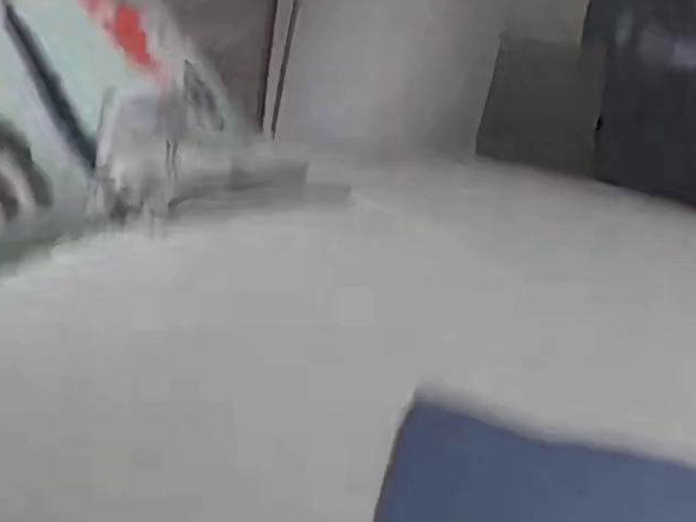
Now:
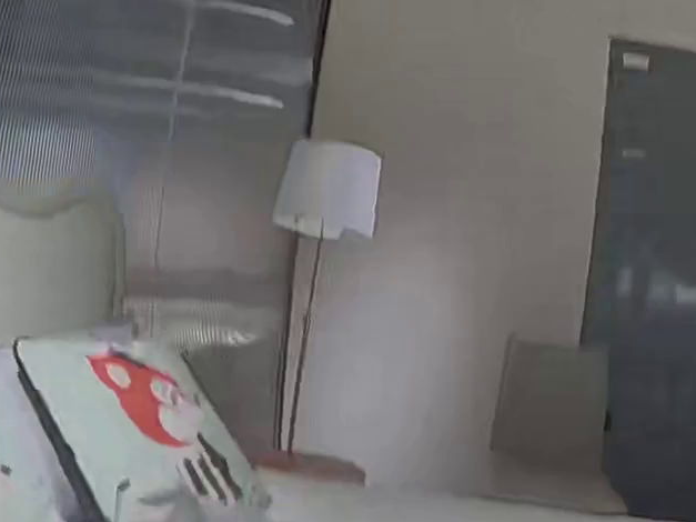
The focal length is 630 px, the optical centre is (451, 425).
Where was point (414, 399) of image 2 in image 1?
[401, 101]
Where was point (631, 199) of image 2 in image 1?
out of view
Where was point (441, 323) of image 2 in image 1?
[433, 26]
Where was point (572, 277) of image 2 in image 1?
out of view
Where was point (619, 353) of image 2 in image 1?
[617, 72]
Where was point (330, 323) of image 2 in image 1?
[316, 23]
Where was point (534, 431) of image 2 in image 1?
[524, 125]
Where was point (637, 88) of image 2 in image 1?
out of view
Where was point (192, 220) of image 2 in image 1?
out of view
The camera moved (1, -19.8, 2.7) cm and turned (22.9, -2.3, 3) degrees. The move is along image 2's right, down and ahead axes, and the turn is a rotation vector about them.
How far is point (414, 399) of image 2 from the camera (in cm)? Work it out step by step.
Same point in image 1: (401, 101)
Lens distortion: too large to triangulate
Depth by eye ≈ 294.5 cm
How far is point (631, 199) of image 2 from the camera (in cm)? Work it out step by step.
Same point in image 1: out of view, so can't triangulate
Depth by eye ≈ 272.7 cm
